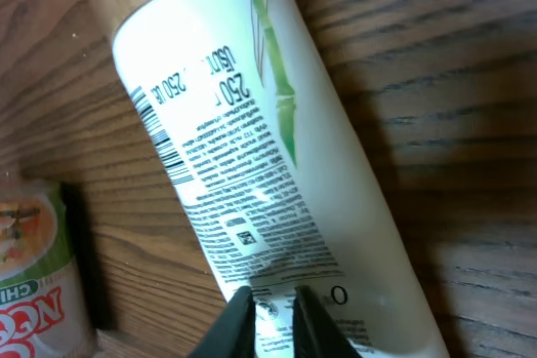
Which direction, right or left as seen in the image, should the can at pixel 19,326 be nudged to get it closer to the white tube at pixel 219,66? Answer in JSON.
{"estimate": "right"}
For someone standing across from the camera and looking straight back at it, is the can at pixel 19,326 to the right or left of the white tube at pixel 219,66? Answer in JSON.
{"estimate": "right"}
